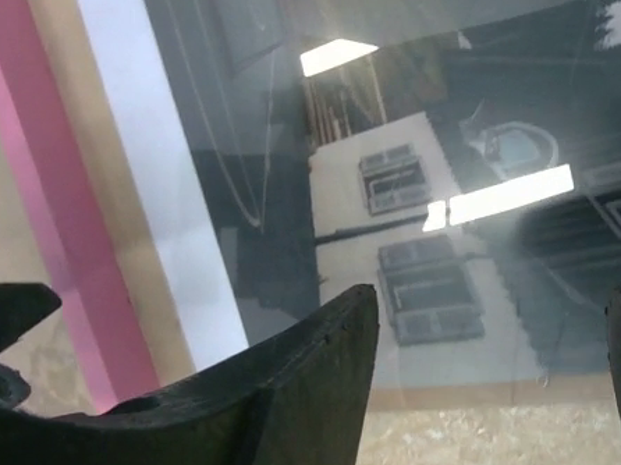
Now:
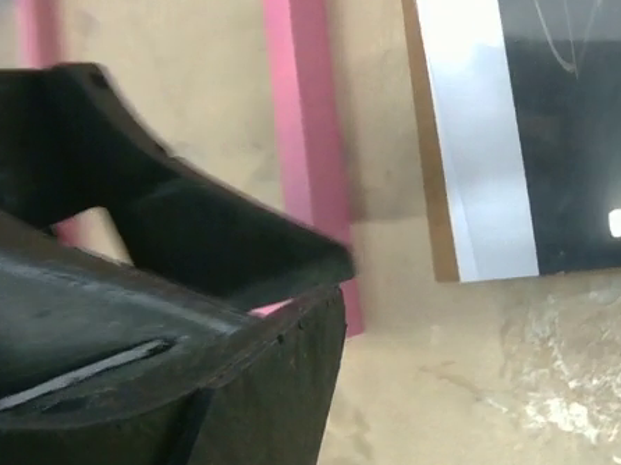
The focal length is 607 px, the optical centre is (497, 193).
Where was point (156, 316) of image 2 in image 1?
out of view
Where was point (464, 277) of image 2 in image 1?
hidden
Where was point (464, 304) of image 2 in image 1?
hidden
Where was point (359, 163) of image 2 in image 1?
[107, 286]
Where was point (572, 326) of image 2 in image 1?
hidden
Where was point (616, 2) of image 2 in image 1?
[280, 170]
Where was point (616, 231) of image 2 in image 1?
hidden
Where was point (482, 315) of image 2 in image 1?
hidden
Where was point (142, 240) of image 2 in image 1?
out of view
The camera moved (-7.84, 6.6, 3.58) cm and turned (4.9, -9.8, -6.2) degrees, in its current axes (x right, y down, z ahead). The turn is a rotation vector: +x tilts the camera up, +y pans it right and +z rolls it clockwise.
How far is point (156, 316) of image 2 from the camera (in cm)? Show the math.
Same point in image 1: out of view, so can't triangulate
Depth by eye ≈ 13.7 cm
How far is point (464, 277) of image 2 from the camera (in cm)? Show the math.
Same point in image 1: hidden, so can't triangulate
Depth by eye ≈ 23.7 cm
